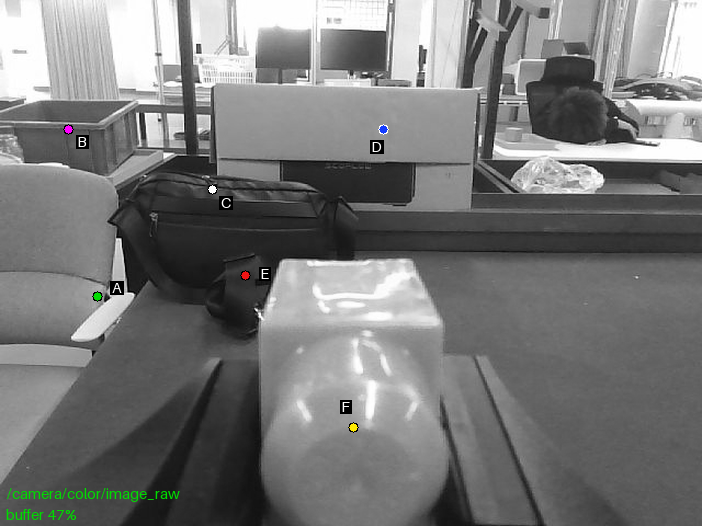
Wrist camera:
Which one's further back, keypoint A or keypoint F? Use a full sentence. Of keypoint A and keypoint F, the camera is farther from keypoint A.
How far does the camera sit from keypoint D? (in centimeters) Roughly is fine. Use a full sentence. Relative to the camera, keypoint D sits at a depth of 93 centimetres.
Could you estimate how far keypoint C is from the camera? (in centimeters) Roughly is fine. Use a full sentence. The estimated depth of keypoint C from the camera is 81 centimetres.
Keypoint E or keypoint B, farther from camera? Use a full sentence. For keypoint E versus keypoint B, the deeper object is keypoint B.
